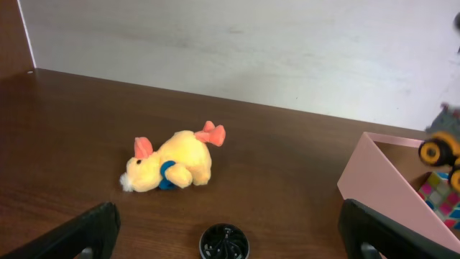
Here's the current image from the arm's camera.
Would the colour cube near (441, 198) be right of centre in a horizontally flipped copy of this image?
no
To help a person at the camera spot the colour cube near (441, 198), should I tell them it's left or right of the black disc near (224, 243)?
right
